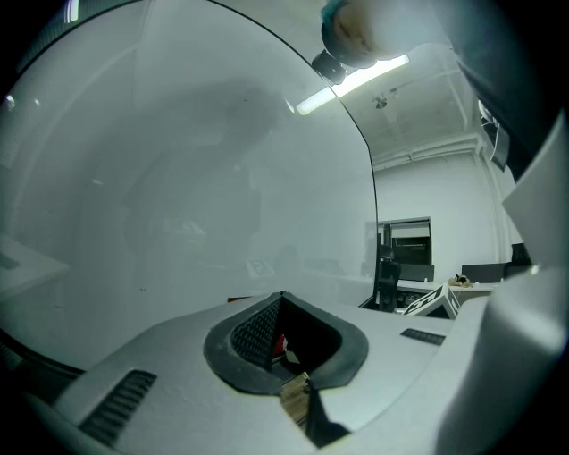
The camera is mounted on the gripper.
Of the spot at pixel x=207, y=231 and the spot at pixel x=261, y=189, the camera is farther from the spot at pixel x=261, y=189.
Of the spot at pixel x=278, y=230 and the spot at pixel x=330, y=148, the camera is farther from the spot at pixel x=330, y=148.
The distance from the camera to the spot at pixel x=222, y=223 comes out to 11.9 cm.
